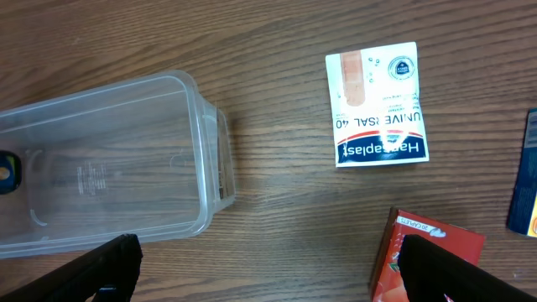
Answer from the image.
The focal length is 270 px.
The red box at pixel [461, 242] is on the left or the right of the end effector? right
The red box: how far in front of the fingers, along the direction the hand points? 4.0 inches
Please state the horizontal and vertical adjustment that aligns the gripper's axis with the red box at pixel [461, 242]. right by 6.4 inches; down by 3.6 inches
